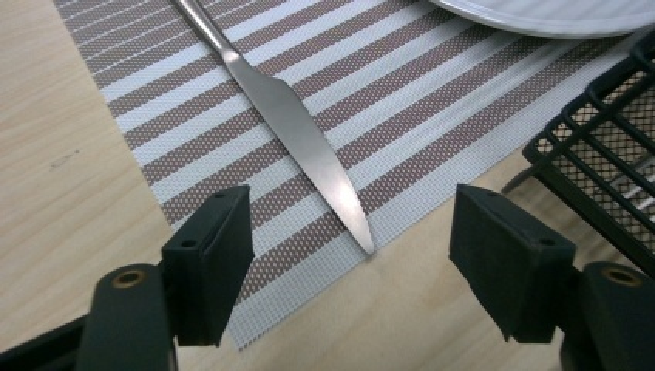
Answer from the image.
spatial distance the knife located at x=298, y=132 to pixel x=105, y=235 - 10 cm
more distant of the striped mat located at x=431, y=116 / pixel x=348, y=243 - the striped mat located at x=431, y=116
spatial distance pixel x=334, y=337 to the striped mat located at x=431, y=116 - 11 cm
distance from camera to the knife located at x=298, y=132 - 16 cm
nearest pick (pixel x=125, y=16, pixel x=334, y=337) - pixel x=334, y=337
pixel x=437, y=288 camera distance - 13 cm
